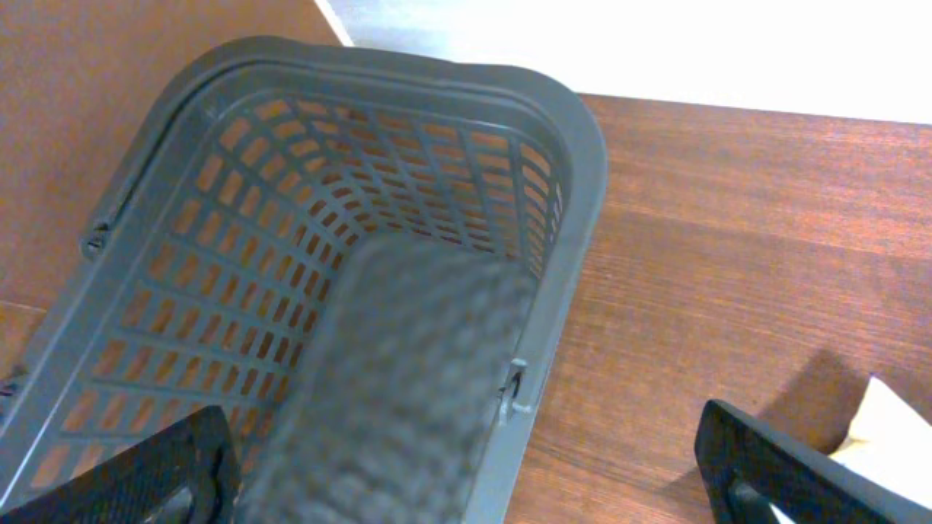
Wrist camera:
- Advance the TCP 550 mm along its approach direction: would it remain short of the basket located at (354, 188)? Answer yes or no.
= no
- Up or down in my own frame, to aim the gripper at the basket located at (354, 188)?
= down
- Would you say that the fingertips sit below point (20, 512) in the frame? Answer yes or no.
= no
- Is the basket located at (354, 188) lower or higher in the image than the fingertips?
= higher
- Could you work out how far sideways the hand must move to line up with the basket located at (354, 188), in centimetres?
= left 10.9
